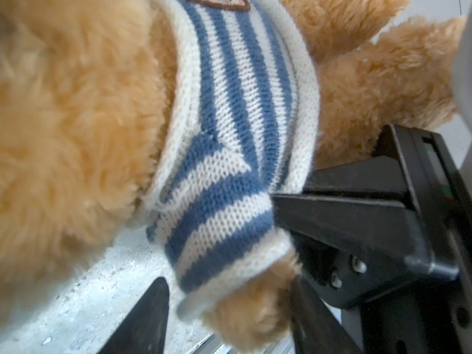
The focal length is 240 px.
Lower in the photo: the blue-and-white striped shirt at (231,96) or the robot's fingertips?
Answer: The robot's fingertips are lower in the photo.
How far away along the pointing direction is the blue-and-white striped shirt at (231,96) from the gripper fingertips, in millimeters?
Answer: Around 27 mm forward.
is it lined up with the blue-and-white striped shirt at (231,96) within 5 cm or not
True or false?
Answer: false
